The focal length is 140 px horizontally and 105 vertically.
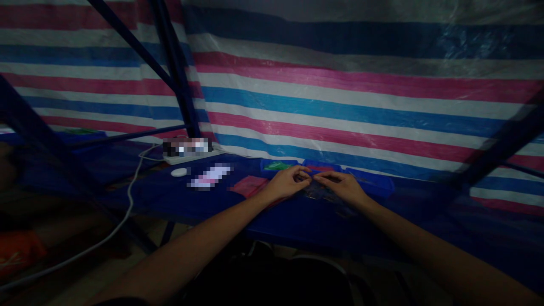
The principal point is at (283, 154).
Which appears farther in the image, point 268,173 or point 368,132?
point 368,132

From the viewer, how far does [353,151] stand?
60.3 cm

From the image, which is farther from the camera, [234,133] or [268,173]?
[234,133]

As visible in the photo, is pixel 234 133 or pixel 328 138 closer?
pixel 328 138

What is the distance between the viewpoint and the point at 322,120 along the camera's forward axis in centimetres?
56.7

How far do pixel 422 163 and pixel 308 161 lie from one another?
1.482 ft

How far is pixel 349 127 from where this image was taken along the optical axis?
56.1 centimetres

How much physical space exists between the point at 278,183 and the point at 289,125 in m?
0.351

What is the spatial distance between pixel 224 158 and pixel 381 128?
734 mm

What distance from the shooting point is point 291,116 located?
56.6 centimetres

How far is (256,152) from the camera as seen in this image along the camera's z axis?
685mm

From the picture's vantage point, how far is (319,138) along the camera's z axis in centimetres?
59.8

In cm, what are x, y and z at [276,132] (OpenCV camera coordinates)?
(-2.9, -12.7, 59.5)

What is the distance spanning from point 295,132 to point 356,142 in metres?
0.263

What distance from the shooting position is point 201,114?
0.604 m

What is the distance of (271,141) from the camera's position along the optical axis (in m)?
0.612

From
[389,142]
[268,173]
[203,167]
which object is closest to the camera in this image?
[268,173]

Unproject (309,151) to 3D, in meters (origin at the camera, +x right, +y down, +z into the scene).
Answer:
(0.118, -0.019, 0.624)

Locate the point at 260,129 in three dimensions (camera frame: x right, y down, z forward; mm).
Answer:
(-97, -140, 585)

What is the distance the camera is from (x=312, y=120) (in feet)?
1.866

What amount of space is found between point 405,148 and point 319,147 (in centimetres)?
33.4

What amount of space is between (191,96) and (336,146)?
2.164ft

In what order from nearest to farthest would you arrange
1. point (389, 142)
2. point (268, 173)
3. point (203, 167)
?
1. point (268, 173)
2. point (389, 142)
3. point (203, 167)
